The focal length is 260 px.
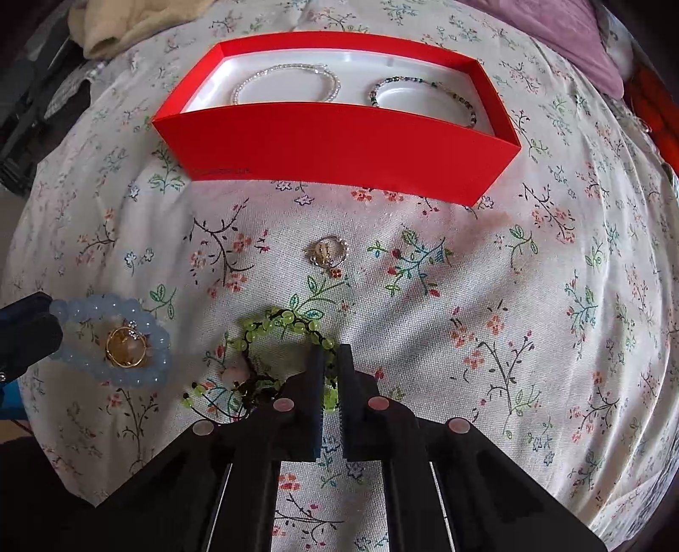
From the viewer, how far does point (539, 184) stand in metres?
0.137

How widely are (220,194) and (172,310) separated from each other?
0.237 ft

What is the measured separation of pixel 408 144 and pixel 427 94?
5.7cm

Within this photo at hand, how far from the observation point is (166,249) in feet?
0.432

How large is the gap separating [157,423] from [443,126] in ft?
0.656

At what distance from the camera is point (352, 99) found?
0.375 feet

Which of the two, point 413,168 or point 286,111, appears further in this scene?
point 413,168

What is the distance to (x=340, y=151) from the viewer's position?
0.364ft

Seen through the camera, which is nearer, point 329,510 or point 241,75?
point 329,510

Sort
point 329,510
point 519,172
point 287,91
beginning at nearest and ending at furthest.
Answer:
point 329,510, point 287,91, point 519,172

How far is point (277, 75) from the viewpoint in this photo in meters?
0.121

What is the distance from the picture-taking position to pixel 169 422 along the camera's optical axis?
0.105m

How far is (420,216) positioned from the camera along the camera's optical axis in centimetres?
13.5

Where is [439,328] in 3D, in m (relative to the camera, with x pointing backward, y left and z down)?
(-0.116, -0.051, 0.019)

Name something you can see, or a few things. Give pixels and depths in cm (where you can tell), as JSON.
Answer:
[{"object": "green bead bracelet", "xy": [279, 325]}, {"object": "red box", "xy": [339, 148], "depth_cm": 10.9}, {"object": "gold ring", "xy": [127, 347]}]

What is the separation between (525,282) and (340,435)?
12.7 cm

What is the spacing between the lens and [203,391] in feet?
0.361

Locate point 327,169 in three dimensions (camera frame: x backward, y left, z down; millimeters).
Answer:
(-125, 3, -61)
